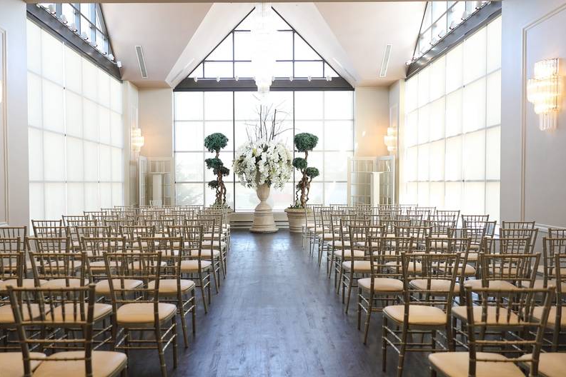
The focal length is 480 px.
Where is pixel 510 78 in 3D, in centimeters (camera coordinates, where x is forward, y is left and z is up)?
(700, -324, 156)

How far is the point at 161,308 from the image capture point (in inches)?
126

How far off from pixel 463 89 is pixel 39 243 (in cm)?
813

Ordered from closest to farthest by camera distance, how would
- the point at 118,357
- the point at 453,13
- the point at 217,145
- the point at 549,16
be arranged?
the point at 118,357 < the point at 549,16 < the point at 453,13 < the point at 217,145

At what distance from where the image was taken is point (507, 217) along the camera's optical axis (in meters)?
7.16

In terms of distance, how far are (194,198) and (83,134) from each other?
5.08 metres

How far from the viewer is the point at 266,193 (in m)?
11.9

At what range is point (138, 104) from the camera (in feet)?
45.8

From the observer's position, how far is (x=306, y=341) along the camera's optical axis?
154 inches

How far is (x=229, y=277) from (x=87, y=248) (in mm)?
2450

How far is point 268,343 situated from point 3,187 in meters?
4.60

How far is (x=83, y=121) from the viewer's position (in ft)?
32.3

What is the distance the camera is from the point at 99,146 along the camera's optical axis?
10825 millimetres

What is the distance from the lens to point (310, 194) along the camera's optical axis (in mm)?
14700

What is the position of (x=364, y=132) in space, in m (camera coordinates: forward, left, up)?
(14.33, -2.42, 1.66)

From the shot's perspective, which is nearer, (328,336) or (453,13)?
(328,336)

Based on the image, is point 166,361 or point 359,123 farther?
point 359,123

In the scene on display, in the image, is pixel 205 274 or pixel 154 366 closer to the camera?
pixel 154 366

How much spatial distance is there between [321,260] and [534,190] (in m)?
3.22

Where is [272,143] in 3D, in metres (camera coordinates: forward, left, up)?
(11.33, 0.25, 1.06)

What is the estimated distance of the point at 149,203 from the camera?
13833mm

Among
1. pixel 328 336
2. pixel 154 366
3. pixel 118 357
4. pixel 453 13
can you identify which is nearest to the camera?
pixel 118 357

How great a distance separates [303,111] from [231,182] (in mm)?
3056
